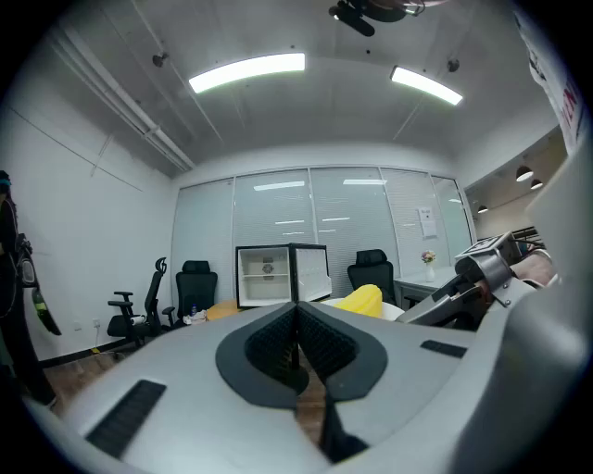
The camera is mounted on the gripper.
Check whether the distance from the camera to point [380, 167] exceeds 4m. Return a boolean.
False

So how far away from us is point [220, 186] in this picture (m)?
1.86m

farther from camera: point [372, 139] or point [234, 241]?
Point [372, 139]

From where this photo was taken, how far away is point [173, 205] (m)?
1.82m

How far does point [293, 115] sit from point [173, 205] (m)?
2.52m

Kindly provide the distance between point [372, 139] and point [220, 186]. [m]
2.60m

